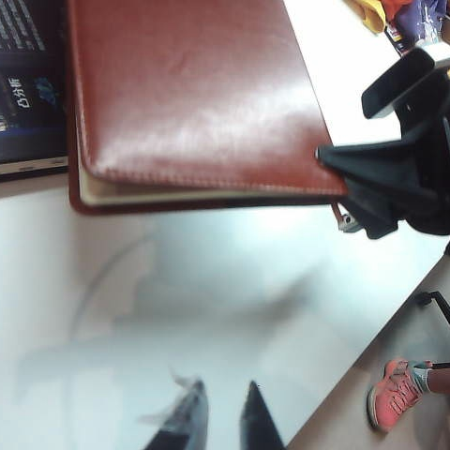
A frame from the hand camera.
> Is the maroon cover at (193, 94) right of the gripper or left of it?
left
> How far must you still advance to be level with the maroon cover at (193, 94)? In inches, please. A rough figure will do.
6 in
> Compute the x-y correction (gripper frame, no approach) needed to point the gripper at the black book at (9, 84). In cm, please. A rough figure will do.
left: 14 cm, up: 3 cm
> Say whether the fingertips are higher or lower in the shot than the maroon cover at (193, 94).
lower
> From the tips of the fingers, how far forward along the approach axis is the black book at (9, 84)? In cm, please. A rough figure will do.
19 cm
